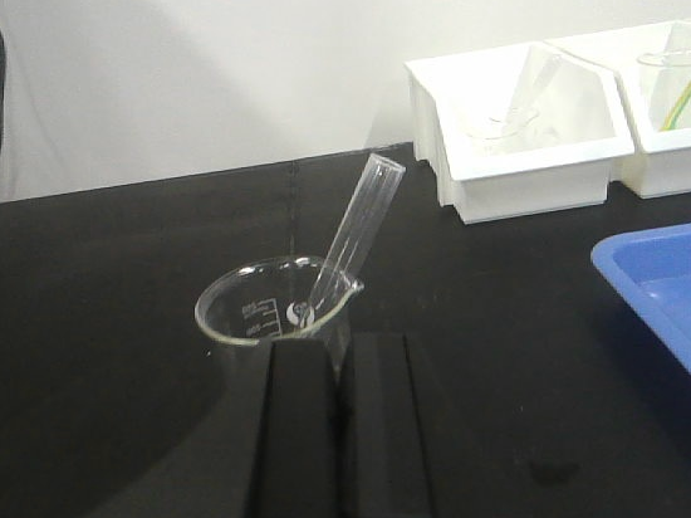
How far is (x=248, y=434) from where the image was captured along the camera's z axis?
0.275ft

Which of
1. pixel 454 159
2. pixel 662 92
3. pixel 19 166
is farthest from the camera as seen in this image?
pixel 19 166

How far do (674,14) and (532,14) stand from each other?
175 millimetres

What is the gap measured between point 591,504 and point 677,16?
0.672 m

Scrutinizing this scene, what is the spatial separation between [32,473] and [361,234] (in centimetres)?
24.0

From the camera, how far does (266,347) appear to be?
10.6 cm

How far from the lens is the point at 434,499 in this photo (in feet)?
0.241

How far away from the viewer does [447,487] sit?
75 mm

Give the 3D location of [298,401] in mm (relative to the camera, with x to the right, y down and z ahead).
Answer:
(-7, 21, 93)

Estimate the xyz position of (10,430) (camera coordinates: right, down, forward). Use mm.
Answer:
(-212, 109, 400)

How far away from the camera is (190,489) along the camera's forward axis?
0.073m

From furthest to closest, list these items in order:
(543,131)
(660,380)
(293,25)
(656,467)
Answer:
(293,25), (543,131), (660,380), (656,467)

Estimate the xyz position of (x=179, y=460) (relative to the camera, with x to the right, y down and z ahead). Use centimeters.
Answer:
(-2.1, 2.5, 7.9)

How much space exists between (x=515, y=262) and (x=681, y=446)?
19.9 cm

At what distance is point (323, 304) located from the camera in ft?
1.109

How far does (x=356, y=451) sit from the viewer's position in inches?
3.20

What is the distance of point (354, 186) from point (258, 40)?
0.221m

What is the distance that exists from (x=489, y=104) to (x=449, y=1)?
0.439 feet

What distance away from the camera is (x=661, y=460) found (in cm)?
31.4

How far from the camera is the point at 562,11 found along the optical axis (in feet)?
2.402

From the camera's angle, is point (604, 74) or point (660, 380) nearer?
point (660, 380)

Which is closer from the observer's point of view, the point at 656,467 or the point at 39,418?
the point at 656,467

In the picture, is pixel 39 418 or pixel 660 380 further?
pixel 39 418
